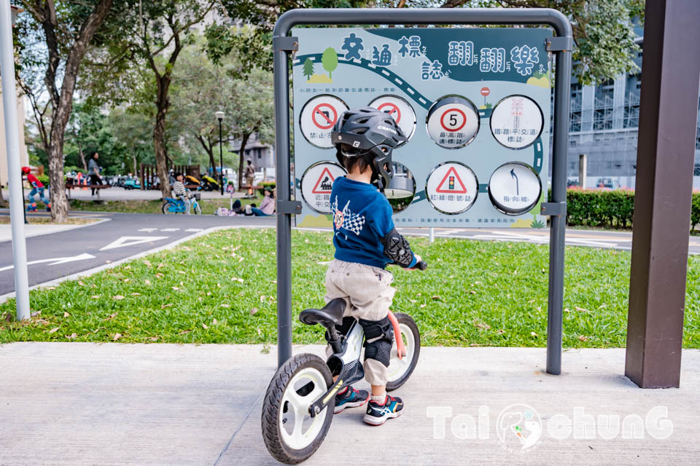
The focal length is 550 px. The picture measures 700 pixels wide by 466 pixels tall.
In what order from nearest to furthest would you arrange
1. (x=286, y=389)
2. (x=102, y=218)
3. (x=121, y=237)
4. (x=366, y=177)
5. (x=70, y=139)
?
(x=286, y=389) → (x=366, y=177) → (x=121, y=237) → (x=102, y=218) → (x=70, y=139)

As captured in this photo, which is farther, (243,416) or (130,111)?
(130,111)

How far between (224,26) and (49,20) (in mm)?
4691

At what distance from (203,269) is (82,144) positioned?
5974cm

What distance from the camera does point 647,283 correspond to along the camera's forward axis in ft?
11.2

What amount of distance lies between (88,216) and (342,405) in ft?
49.6

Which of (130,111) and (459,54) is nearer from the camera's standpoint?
(459,54)

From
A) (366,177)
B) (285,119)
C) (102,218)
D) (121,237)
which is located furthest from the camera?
(102,218)

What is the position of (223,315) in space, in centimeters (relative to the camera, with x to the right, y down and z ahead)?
(-120, 79, 529)

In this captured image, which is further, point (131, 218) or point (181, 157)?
point (181, 157)

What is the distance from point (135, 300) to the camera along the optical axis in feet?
18.8

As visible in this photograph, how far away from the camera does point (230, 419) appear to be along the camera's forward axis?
314 centimetres

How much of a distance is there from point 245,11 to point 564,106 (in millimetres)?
12720

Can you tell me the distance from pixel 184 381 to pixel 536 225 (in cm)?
259

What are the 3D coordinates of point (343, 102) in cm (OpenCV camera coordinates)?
(-4, -87, 371)

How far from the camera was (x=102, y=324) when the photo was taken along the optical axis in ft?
16.4

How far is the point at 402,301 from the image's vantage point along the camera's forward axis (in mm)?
5883

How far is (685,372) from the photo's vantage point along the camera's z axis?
3.77 m

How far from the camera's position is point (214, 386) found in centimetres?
361

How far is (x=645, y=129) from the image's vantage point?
343 cm

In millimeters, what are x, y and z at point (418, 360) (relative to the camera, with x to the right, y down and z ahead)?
(507, 942, 4086)

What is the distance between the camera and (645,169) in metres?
3.42

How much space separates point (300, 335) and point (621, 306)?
330 cm
